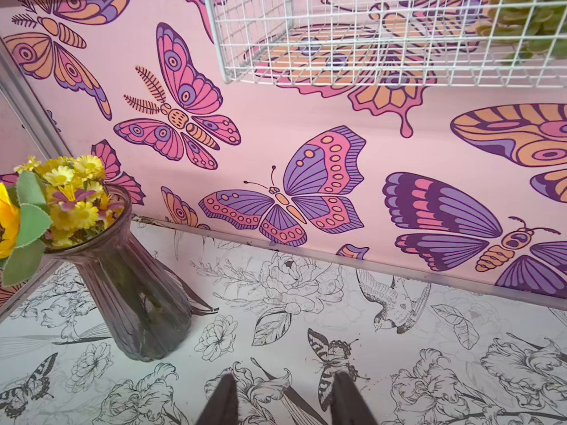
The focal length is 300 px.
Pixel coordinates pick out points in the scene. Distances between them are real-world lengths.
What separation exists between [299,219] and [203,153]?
192 millimetres

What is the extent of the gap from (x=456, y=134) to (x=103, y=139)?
0.577 m

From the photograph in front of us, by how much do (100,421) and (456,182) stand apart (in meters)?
0.523

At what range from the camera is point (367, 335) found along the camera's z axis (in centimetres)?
40.5

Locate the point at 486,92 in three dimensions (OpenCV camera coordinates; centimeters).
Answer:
(21.4, -11.7, 31.9)

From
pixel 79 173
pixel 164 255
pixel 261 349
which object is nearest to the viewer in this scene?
pixel 79 173

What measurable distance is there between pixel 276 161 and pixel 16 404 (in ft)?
1.512

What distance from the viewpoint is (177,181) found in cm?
56.6

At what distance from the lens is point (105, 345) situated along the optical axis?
432mm

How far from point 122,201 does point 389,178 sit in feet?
1.086

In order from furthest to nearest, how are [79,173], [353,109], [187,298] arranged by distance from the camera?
1. [187,298]
2. [353,109]
3. [79,173]

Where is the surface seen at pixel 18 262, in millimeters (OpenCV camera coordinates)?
(-211, 37, 239)

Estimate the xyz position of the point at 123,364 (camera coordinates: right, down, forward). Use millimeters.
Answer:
(-221, 196, 411)

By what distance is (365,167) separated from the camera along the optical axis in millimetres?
419

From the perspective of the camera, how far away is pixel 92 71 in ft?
1.561

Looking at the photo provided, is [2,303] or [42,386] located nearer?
[42,386]

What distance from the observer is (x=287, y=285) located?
1.563 feet

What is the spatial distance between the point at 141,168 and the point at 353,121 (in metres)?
0.411

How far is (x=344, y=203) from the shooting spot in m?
0.467

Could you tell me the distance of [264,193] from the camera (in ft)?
1.675

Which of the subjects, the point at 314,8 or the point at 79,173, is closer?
the point at 79,173

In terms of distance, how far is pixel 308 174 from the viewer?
458 millimetres
